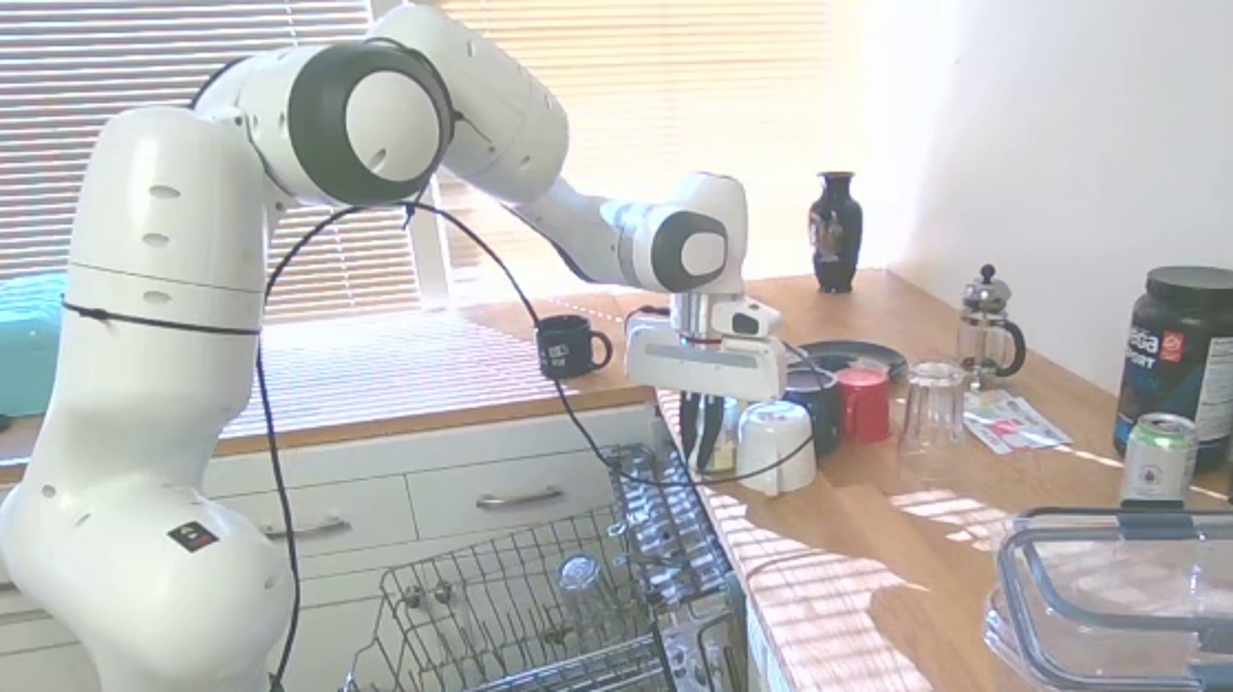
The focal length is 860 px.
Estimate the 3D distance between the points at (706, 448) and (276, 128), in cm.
62.2
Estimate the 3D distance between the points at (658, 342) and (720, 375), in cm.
8.8
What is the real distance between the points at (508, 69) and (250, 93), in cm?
19.5
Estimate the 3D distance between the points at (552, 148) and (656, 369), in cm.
37.3
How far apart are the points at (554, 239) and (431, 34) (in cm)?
31.2
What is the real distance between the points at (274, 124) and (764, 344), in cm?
56.2
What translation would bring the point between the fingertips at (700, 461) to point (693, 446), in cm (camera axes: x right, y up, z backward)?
-0.8, 2.0, 1.5
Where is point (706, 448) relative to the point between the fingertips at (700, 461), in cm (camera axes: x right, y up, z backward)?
0.8, 1.7, 2.1
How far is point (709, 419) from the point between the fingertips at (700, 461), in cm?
6.3
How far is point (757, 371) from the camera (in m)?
1.00
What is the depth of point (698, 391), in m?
1.04
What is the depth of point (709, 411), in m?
1.04
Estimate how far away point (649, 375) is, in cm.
105.4
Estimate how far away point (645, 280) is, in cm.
90.6
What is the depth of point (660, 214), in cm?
88.7
